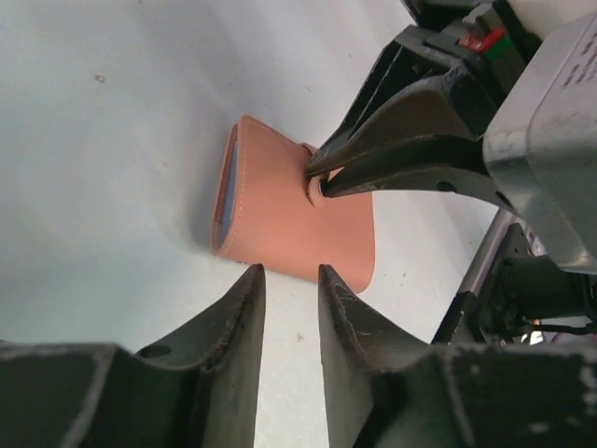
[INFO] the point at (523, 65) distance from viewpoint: 0.11 m
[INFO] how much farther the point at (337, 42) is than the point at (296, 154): 0.11 m
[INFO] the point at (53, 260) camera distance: 0.15 m
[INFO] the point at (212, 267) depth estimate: 0.19 m
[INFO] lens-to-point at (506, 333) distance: 0.38 m
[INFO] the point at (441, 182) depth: 0.17 m
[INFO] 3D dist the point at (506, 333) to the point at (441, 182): 0.28 m
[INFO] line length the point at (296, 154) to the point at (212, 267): 0.08 m
